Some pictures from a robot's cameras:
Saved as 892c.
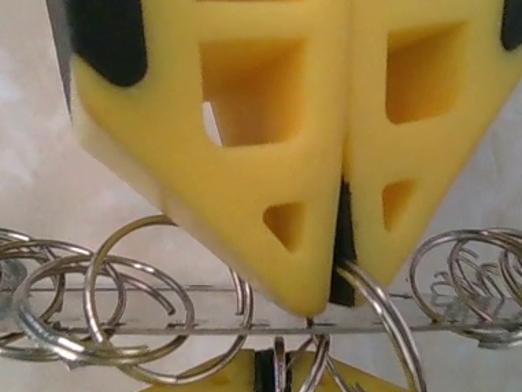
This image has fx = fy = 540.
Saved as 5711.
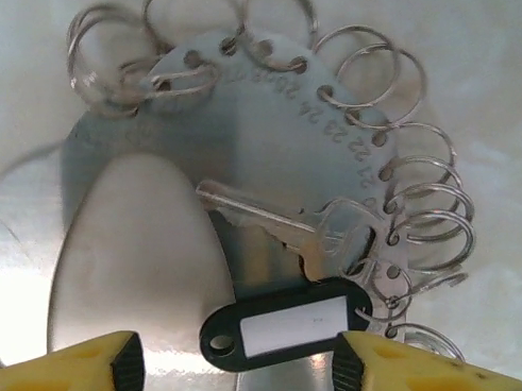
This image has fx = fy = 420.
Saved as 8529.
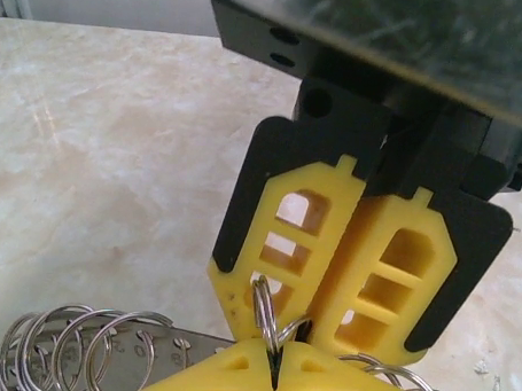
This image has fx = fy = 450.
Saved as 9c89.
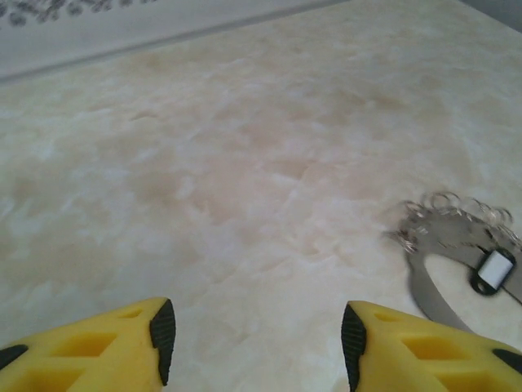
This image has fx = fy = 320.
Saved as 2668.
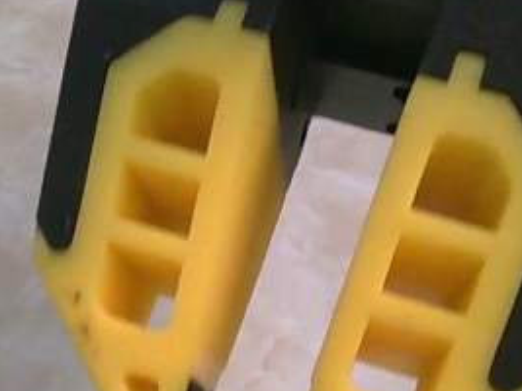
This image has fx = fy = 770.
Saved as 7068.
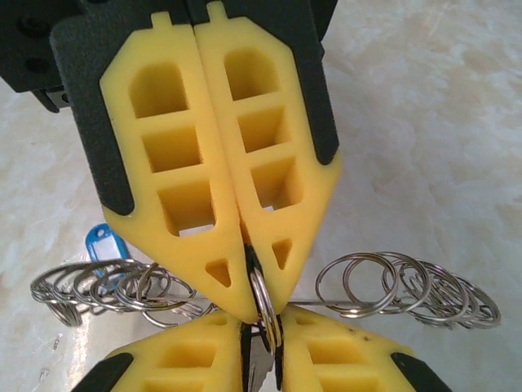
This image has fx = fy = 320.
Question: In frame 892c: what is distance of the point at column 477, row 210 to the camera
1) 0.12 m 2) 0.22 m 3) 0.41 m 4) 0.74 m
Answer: 2)

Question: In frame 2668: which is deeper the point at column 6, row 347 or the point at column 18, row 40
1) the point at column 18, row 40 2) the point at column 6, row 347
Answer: 1)

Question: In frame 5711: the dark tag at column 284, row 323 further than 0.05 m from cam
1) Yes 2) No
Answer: 1)

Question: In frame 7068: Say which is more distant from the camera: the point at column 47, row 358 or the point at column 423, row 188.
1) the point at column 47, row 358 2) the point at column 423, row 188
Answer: 2)

